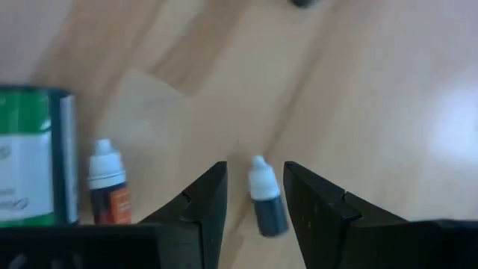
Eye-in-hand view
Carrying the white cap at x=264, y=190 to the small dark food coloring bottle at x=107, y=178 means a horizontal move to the left in the frame.
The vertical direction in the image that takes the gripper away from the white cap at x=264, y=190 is up.
